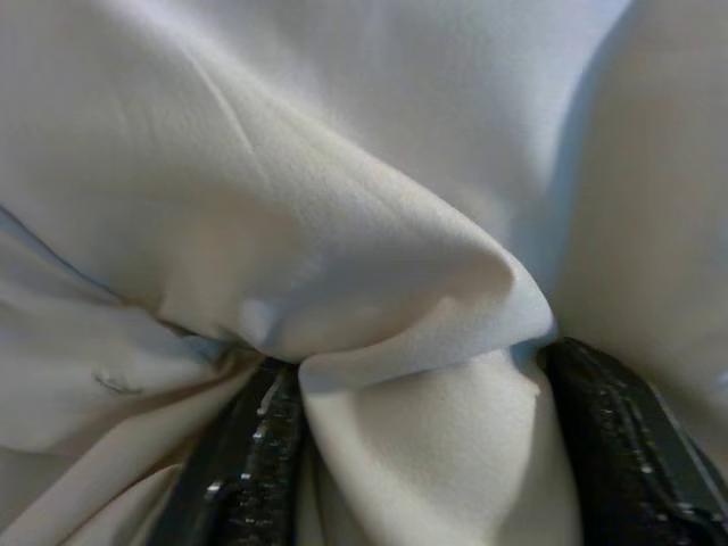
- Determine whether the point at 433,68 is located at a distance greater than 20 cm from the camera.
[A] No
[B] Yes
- A
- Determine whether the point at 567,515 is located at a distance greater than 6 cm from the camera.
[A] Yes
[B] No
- A
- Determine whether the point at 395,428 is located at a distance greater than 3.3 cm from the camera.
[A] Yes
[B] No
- A
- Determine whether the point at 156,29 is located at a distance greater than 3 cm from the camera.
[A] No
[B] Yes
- B
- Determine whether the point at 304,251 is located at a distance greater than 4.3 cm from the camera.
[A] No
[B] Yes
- B
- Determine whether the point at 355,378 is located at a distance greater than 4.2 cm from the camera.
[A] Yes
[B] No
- A
